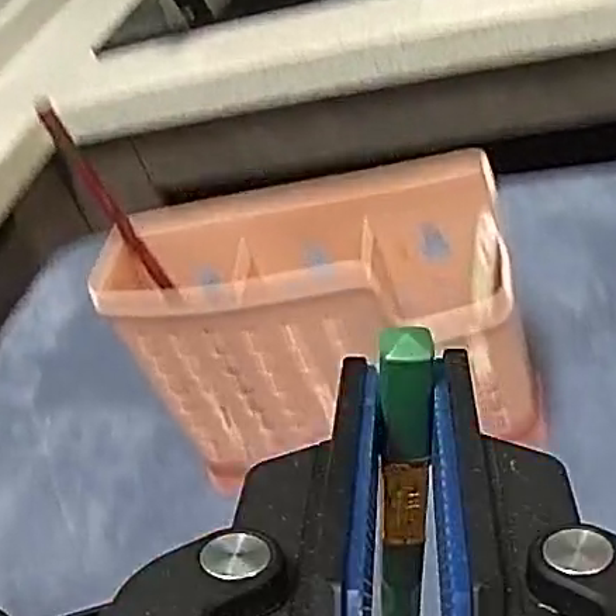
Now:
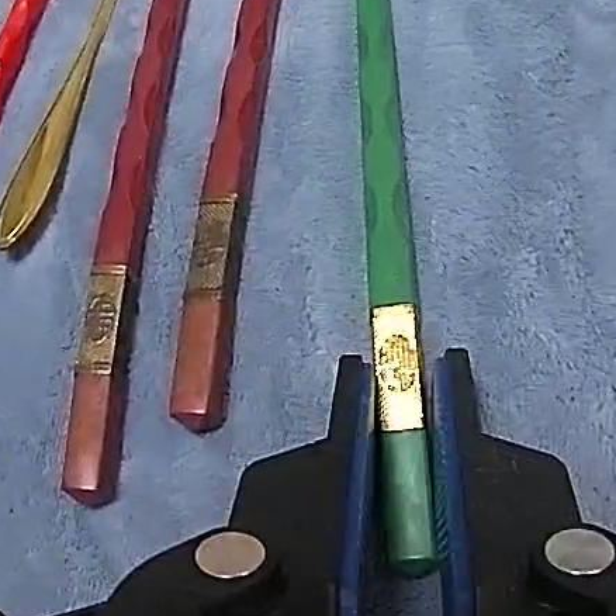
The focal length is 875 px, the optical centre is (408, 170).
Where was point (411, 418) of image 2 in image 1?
out of view
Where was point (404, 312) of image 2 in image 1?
out of view
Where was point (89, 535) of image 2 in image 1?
out of view
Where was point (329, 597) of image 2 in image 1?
on the gripper
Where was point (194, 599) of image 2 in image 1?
on the gripper
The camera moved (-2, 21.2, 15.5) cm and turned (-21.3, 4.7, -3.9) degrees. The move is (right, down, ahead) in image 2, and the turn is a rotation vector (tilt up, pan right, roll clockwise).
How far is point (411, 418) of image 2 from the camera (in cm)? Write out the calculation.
Match in image 1: out of view, so can't triangulate
Estimated depth: about 12.1 cm
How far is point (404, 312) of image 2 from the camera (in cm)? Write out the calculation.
Match in image 1: out of view, so can't triangulate
Estimated depth: about 13.1 cm
